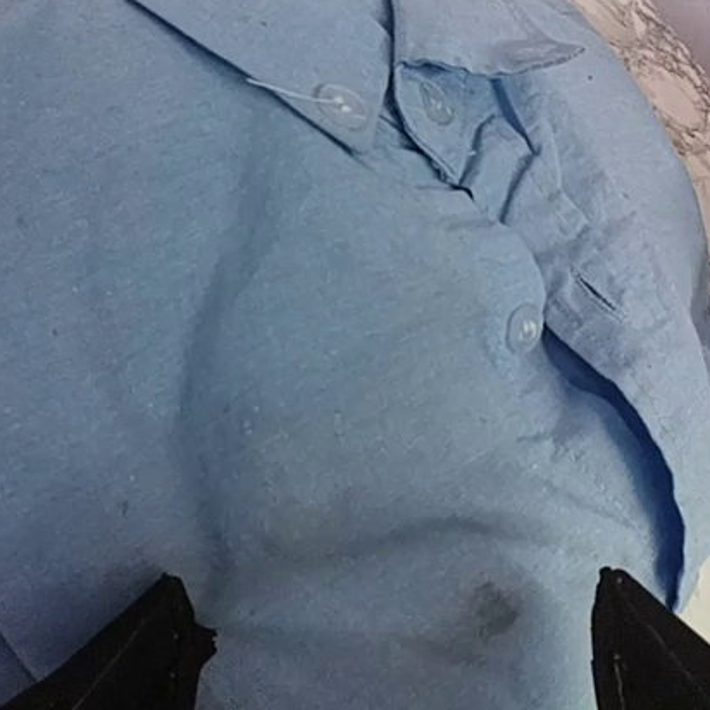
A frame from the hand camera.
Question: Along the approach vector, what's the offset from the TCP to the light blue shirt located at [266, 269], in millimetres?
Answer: Approx. 41 mm.

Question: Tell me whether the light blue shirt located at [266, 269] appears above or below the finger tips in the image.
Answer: Above.

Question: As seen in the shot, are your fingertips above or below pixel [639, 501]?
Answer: Below.

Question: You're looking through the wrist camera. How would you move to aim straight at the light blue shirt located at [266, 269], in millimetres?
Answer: 24 mm to the left and 48 mm up.

